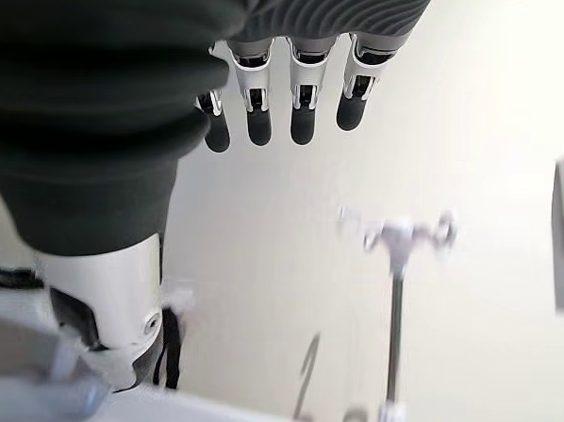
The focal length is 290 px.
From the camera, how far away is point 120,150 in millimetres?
46

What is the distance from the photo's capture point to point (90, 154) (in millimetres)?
44

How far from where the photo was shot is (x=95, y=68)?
0.04 m

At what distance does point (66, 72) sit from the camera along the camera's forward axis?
37 mm

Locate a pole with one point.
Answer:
(396,262)
